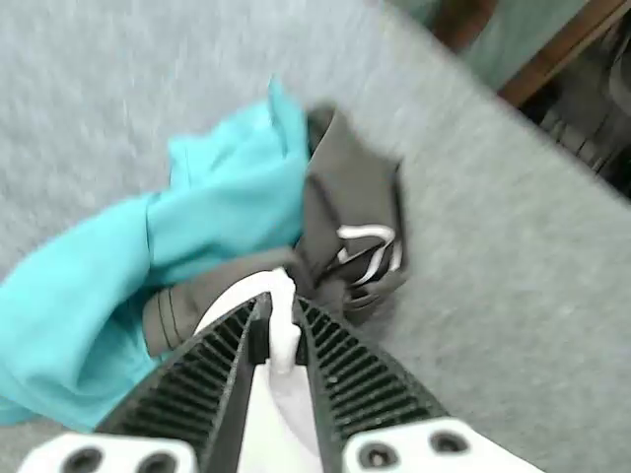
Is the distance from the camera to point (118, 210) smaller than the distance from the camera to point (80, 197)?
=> Yes.
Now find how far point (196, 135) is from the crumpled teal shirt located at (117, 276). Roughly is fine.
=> The distance is about 6 inches.
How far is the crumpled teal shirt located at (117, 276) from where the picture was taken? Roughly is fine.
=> The camera is 10 inches from the crumpled teal shirt located at (117, 276).
